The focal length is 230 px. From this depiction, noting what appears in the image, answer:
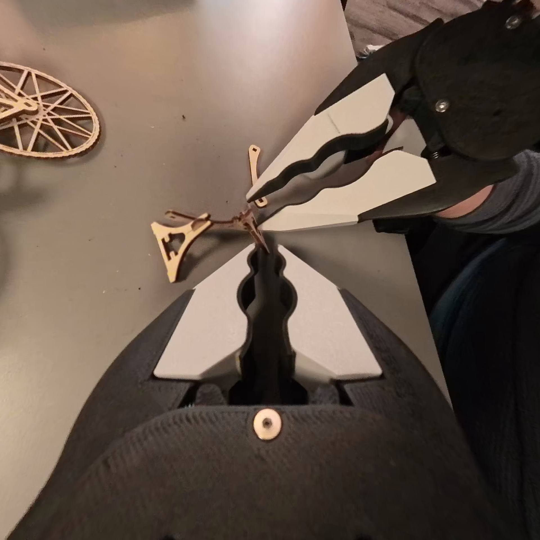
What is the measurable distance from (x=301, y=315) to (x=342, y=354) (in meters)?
0.020

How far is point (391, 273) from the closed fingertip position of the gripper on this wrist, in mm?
109

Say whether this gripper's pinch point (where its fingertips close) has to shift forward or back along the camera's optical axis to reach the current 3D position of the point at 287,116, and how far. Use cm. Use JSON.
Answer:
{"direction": "forward", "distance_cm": 6.0}

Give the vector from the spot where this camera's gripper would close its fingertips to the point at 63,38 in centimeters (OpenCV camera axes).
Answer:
(-15.3, -15.6, 1.5)

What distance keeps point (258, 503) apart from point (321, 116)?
0.541 feet

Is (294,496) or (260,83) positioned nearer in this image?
(294,496)

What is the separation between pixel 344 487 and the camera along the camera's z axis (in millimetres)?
42

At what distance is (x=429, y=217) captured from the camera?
0.321 metres

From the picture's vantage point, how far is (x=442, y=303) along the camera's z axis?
248 mm

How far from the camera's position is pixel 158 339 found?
74 millimetres

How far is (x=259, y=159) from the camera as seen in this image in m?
0.186

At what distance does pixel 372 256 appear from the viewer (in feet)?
0.620

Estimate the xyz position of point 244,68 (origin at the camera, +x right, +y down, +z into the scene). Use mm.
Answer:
(-24, -191, 215)

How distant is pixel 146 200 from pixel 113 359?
0.318 feet

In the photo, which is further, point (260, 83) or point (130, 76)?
point (260, 83)

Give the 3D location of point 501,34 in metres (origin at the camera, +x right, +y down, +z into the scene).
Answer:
(0.108, -0.109, 0.105)

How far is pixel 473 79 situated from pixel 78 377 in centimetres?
23.9

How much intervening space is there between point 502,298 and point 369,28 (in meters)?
2.607

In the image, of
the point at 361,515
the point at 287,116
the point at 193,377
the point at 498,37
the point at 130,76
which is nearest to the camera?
the point at 361,515

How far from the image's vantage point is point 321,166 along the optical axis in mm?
203

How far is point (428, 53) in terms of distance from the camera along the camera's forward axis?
0.114 metres

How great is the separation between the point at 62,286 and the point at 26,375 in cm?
4.3

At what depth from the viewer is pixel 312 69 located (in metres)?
0.246

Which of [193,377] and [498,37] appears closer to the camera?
[193,377]

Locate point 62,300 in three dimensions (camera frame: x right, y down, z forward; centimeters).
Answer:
(-10.8, 1.6, 11.8)

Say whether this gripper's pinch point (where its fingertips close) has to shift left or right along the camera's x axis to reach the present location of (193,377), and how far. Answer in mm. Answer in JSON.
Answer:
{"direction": "left", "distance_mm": 21}

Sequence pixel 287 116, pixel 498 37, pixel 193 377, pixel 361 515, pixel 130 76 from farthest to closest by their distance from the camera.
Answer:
pixel 287 116
pixel 130 76
pixel 498 37
pixel 193 377
pixel 361 515
